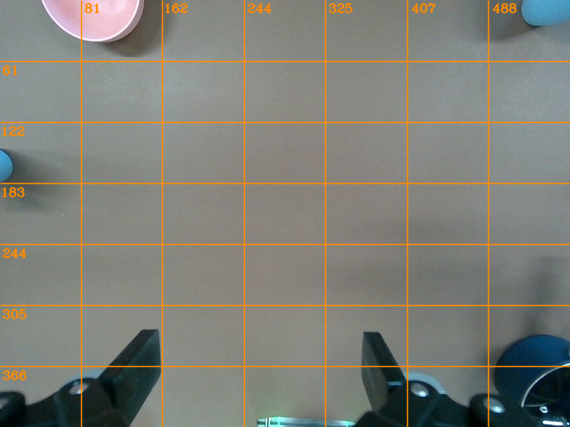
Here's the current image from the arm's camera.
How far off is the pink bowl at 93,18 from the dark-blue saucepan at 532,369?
34.2 inches
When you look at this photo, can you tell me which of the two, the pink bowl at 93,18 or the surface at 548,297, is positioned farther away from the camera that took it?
the surface at 548,297
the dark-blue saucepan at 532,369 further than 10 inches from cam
yes
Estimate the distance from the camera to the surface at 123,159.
21.9 inches
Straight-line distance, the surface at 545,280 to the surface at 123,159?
29.3 inches
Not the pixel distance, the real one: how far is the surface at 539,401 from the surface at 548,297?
6.9 inches
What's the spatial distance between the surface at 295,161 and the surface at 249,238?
5.9 inches
